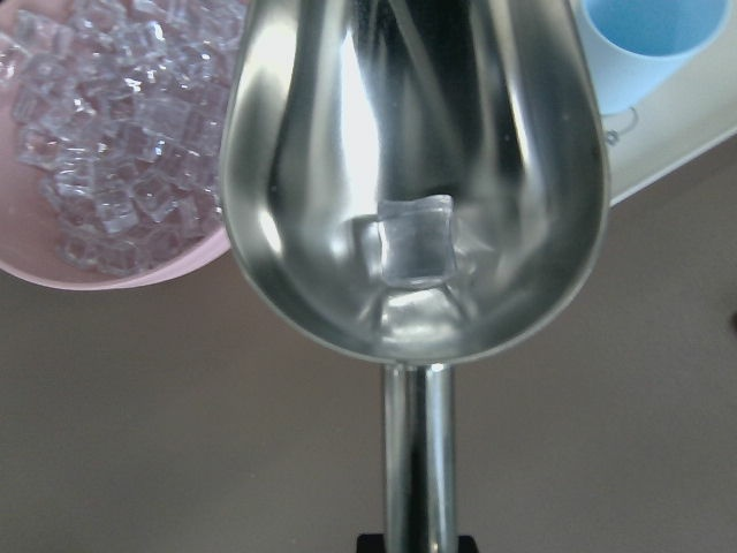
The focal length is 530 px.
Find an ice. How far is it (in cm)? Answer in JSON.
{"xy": [418, 256], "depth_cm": 13.8}
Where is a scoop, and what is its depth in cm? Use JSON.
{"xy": [416, 187], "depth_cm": 14.8}
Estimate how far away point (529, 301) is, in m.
0.13
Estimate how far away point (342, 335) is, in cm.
12.8
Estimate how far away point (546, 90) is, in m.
0.14
